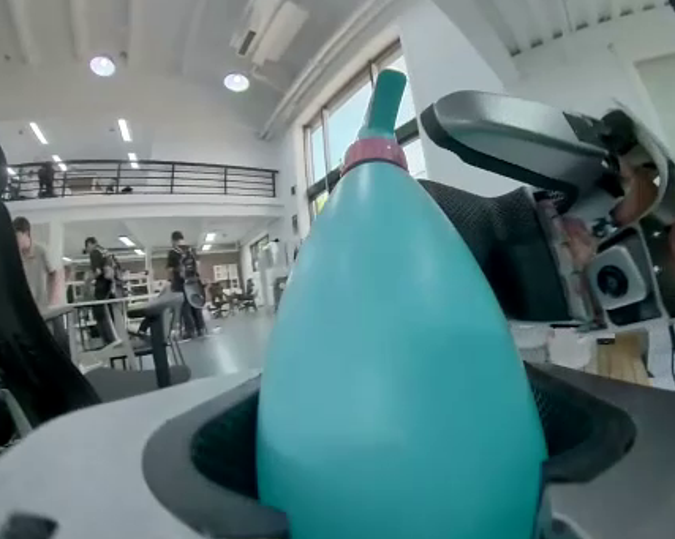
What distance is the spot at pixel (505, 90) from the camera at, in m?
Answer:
1.612 metres.
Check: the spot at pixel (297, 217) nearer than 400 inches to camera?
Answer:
Yes.
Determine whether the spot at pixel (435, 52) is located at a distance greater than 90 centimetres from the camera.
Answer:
Yes.
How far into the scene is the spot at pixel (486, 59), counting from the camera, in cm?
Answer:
128.3 centimetres.
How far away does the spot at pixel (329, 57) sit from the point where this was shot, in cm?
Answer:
362.3 centimetres.
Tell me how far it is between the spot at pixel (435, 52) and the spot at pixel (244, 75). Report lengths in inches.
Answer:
153.4 inches.
